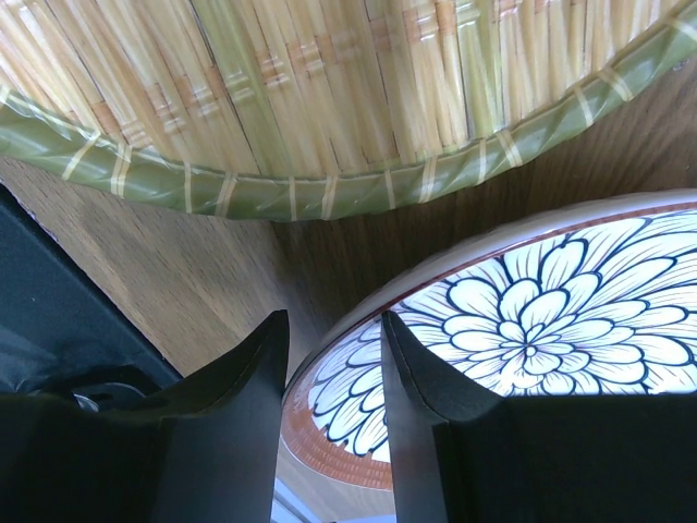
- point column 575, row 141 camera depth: 11.6 centimetres.
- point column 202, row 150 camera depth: 8.8 centimetres.
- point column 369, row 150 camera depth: 9.1 centimetres.
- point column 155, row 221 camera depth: 12.5 centimetres.
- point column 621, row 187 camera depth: 13.0 centimetres.
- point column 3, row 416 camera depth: 3.3 centimetres.
